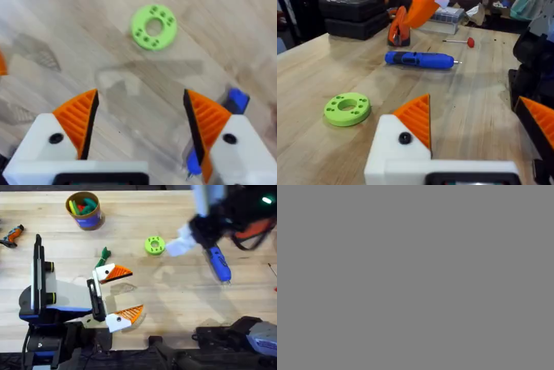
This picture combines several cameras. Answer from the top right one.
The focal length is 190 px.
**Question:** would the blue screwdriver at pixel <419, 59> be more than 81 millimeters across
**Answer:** No.

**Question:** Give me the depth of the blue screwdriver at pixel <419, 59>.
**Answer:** Approximately 540 millimeters.

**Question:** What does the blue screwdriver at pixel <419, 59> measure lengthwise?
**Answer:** Approximately 202 millimeters.

